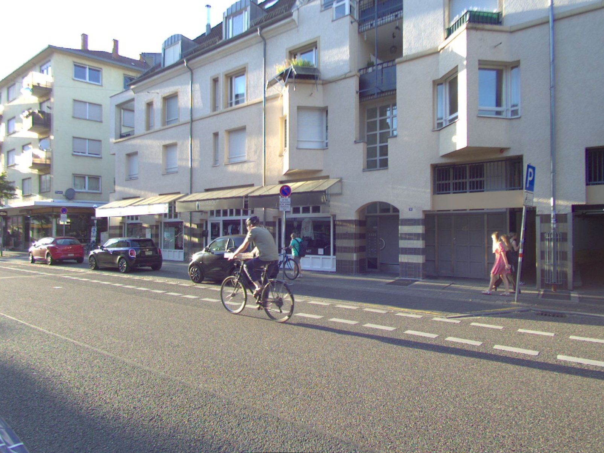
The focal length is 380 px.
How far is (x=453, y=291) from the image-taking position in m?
10.4

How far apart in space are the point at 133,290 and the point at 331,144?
29.2ft

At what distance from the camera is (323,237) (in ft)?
80.5

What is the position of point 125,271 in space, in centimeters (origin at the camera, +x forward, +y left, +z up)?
(1488, 714, -179)

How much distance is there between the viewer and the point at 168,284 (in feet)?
39.0

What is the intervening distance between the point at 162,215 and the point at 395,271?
13.7 m

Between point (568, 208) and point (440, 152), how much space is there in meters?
3.82

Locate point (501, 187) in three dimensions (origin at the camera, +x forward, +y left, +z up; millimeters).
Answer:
(12769, -6552, 1248)

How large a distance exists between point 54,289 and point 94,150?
2601 centimetres

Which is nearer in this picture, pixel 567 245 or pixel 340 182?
pixel 567 245

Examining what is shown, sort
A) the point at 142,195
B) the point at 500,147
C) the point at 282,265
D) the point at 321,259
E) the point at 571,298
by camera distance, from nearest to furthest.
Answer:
the point at 282,265
the point at 571,298
the point at 500,147
the point at 321,259
the point at 142,195

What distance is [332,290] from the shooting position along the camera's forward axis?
10898 mm

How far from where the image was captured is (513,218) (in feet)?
42.7

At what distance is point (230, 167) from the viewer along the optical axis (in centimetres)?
1805

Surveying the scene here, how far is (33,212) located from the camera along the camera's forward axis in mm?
31806

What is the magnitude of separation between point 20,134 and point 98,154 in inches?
361

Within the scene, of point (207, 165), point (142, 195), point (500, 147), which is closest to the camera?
point (500, 147)

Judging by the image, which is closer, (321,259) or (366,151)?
(366,151)

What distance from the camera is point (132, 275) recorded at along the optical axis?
14.6 metres

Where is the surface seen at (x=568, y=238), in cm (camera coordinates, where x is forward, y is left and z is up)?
(1058, -721, -31)

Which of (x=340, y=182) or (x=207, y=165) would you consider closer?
(x=340, y=182)

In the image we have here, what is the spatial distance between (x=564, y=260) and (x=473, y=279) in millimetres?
2666

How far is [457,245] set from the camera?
13585 millimetres
